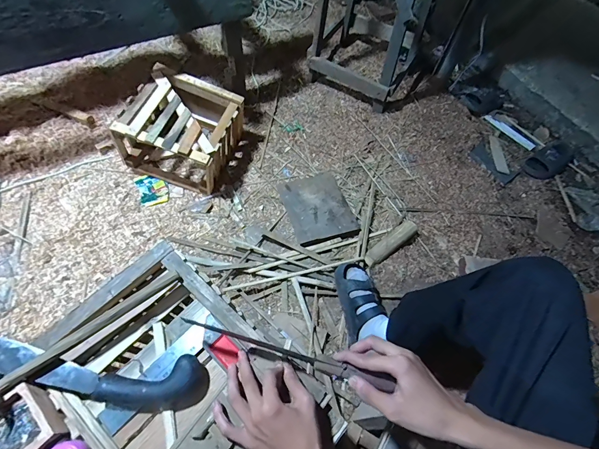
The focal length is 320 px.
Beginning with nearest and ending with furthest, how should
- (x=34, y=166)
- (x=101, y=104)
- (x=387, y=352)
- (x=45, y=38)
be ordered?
(x=387, y=352)
(x=45, y=38)
(x=34, y=166)
(x=101, y=104)

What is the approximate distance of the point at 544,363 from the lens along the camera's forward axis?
43.7 centimetres

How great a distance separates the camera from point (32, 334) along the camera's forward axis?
32.80 inches

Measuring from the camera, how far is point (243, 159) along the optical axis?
1.20m

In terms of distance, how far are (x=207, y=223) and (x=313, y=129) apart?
592mm

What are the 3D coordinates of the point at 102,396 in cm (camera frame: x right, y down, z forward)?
(-28.0, 24.4, 45.1)

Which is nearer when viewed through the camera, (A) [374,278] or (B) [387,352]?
(B) [387,352]

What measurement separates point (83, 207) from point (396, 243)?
1014mm

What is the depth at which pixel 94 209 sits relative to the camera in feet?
3.39

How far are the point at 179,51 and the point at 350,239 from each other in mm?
1093

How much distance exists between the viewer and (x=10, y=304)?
0.88m

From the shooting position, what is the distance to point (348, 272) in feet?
2.91

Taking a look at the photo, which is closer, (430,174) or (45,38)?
(45,38)

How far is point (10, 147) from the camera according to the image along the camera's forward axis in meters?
1.03

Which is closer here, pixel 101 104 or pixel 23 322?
pixel 23 322

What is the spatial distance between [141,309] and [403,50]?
153.4cm

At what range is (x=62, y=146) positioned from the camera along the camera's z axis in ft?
3.58

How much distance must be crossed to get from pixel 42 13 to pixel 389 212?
43.00 inches

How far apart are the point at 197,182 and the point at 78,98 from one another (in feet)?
1.79

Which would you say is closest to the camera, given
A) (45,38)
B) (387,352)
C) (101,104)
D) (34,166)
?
(387,352)

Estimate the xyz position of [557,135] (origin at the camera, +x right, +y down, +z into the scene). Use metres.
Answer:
(1.206, -0.415, 1.463)

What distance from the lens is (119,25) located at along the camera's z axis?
849mm

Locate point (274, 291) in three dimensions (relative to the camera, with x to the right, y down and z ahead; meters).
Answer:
(-0.073, 0.197, 0.933)
